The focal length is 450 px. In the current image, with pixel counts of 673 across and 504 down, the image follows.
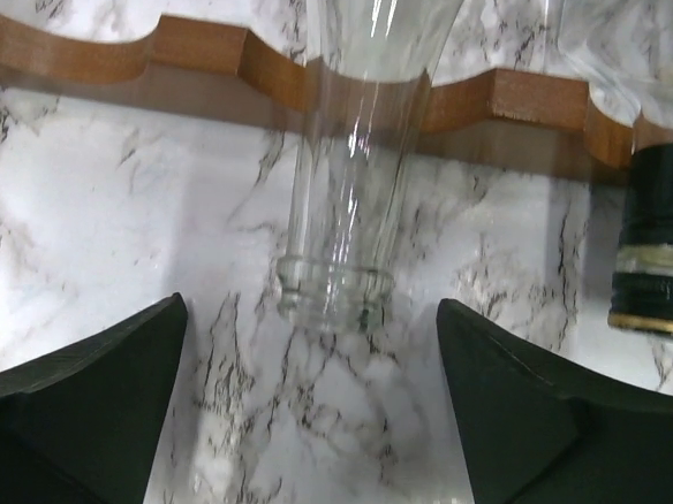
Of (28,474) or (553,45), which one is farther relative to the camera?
(553,45)

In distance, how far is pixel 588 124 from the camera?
0.126m

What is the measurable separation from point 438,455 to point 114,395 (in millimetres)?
101

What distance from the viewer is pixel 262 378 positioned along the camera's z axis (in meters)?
0.150

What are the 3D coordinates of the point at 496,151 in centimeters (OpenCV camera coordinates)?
(5.1, -3.2, 14.5)

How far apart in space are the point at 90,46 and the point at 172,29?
4.1 cm

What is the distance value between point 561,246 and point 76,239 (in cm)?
17.1

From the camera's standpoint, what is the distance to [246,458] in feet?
0.479

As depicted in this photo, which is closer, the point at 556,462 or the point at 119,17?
the point at 556,462

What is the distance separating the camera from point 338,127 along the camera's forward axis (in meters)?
0.134

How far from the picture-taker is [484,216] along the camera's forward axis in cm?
16.0

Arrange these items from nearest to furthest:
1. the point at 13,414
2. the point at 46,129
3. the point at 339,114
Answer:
the point at 13,414 < the point at 339,114 < the point at 46,129

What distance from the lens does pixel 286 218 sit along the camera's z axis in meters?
0.160

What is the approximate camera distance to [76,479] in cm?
8.5

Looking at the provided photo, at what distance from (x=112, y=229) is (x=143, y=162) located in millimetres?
27

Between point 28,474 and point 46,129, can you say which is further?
point 46,129

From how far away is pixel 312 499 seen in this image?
0.144 meters

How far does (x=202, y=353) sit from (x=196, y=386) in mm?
11

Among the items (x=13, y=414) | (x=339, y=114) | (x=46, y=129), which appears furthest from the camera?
(x=46, y=129)

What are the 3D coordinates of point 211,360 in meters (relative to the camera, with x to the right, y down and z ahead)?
(-0.042, 0.037, 0.151)

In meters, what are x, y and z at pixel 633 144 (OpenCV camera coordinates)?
(0.089, -0.032, 0.135)

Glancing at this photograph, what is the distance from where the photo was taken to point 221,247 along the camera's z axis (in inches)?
6.20

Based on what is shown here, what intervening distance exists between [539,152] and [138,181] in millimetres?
136
